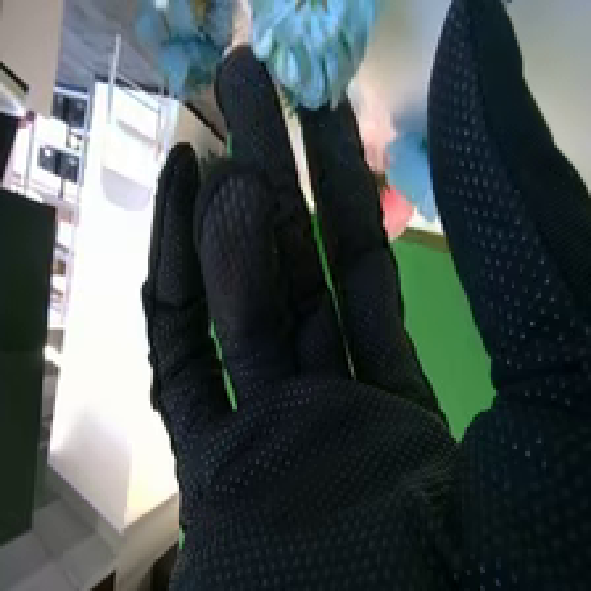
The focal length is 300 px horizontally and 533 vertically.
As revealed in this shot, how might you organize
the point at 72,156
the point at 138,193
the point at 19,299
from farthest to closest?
the point at 72,156 > the point at 138,193 > the point at 19,299

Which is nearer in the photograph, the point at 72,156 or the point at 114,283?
the point at 114,283

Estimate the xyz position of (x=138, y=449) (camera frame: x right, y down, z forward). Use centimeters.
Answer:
(-170.0, 93.9, 314.8)

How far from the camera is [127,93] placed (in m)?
3.133

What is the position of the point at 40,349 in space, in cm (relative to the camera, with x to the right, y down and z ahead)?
(-49.5, 6.1, 56.7)

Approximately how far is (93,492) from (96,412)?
478 mm

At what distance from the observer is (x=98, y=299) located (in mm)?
3253

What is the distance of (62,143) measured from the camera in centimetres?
456.8

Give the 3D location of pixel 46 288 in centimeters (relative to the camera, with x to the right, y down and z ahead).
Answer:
(-48.6, -0.4, 56.8)

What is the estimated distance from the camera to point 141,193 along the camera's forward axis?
2.954 m

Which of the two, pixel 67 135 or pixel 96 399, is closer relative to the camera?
pixel 96 399

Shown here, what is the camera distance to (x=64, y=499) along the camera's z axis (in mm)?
3405

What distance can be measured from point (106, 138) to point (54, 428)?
2106 millimetres

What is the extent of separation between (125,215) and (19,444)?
3.030 m

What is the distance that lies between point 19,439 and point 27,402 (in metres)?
0.039

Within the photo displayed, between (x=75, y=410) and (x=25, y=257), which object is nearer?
(x=25, y=257)

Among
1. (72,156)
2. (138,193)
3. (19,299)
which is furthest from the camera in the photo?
(72,156)

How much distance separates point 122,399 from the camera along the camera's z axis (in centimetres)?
313.3

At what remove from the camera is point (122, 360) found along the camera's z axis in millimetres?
3147

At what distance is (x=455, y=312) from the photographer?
698mm

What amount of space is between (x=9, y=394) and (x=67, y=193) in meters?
5.114

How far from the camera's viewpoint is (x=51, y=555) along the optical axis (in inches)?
114.88
